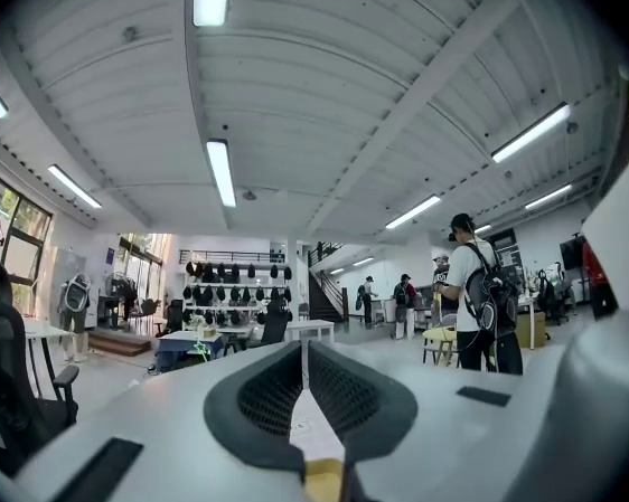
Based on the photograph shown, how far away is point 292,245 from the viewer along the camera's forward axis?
4.056 m

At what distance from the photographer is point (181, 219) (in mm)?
3159

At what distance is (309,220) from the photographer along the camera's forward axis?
397.4cm

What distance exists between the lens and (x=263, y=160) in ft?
6.798

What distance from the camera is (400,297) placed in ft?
12.594

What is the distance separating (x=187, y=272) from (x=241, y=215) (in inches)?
62.91

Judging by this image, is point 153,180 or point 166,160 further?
point 153,180

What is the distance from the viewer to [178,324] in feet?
8.198

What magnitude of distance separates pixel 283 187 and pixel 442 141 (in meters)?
2.422

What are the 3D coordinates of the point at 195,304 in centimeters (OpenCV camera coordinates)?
(-212.2, 94.9, 252.3)

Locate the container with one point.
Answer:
(322,489)

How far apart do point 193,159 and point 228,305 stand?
239.9 cm

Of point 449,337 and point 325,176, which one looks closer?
point 449,337

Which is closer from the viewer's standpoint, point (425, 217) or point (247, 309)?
point (247, 309)

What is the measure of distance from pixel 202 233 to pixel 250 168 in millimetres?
2233

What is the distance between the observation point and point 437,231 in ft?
15.356

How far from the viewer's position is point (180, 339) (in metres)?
1.488

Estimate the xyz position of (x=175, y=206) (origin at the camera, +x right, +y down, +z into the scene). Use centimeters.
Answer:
(-268.2, -90.7, 264.5)
